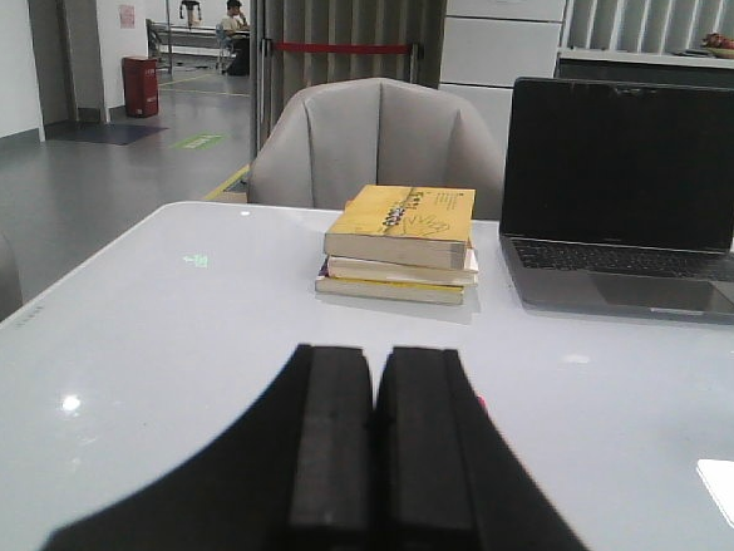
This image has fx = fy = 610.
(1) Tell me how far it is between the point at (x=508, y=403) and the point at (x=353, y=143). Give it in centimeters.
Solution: 79.0 cm or so.
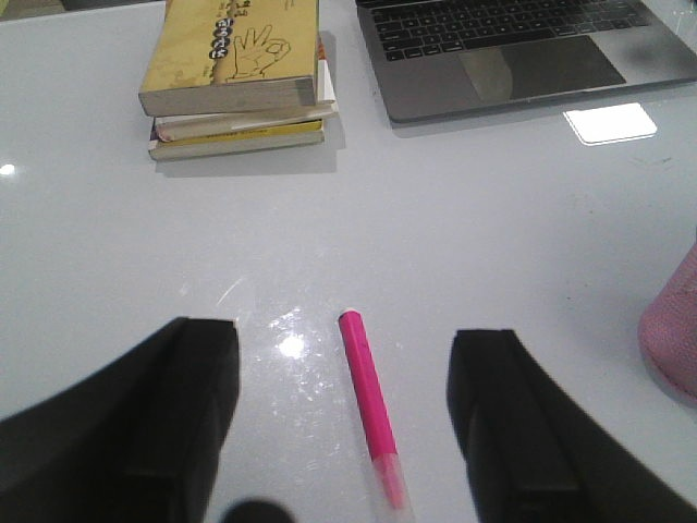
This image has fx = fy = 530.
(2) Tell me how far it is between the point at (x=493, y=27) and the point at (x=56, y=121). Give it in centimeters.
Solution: 45.2 cm or so.
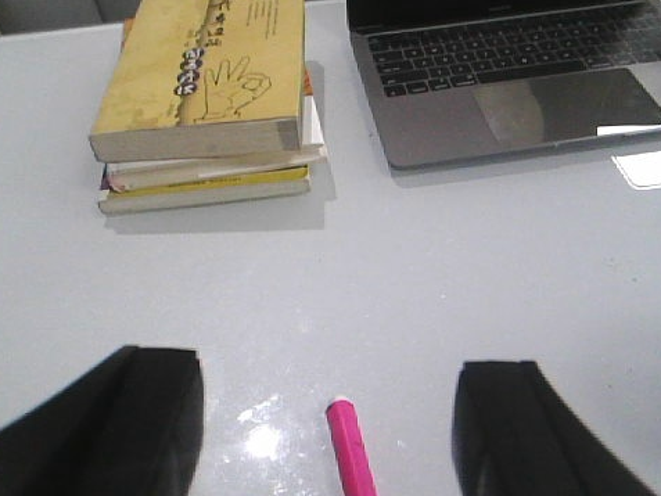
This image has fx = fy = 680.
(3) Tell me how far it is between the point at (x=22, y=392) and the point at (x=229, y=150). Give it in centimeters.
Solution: 20.2 cm or so.
